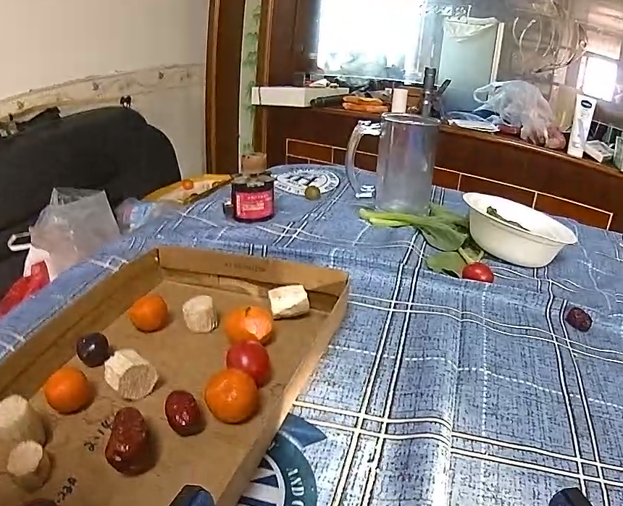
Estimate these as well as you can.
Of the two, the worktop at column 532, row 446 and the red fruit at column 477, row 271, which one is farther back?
red fruit
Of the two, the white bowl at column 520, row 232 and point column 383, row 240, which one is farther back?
point column 383, row 240
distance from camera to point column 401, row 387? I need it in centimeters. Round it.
30
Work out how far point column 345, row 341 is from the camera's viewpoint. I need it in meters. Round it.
0.35
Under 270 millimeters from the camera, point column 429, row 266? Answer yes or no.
No
